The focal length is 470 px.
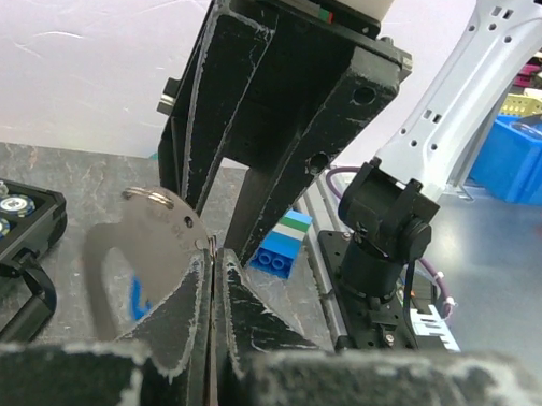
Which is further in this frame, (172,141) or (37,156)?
(37,156)

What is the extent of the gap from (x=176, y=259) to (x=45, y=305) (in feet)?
1.024

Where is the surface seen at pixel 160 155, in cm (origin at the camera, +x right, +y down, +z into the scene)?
(-5.6, -2.4, 22.9)

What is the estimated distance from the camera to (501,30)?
0.420 m

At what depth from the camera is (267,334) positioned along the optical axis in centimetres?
8.3

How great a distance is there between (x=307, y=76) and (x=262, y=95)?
0.021 metres

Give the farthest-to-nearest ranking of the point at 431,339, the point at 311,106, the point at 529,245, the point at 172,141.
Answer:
the point at 529,245 > the point at 431,339 > the point at 172,141 > the point at 311,106

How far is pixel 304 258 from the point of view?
1.917 feet

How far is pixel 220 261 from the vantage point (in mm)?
132

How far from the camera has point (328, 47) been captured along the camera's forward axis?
0.173 m

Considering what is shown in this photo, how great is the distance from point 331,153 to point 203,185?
53mm

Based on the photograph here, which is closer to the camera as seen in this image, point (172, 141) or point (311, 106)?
point (311, 106)

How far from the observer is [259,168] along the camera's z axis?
0.708 feet

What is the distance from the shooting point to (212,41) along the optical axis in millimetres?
159

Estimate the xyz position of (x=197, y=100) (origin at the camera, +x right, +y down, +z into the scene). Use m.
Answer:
(-0.028, -0.039, 0.173)

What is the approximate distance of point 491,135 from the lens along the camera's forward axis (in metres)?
0.833

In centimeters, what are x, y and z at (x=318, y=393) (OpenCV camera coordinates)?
(0.3, 1.3, 3.2)

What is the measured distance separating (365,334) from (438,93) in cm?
24.4

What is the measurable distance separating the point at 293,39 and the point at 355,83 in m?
0.028

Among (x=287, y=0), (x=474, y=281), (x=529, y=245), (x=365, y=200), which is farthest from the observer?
(x=529, y=245)

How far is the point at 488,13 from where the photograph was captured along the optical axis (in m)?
0.428

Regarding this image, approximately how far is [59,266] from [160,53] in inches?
14.05

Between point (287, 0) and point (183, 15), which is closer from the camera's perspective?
point (287, 0)
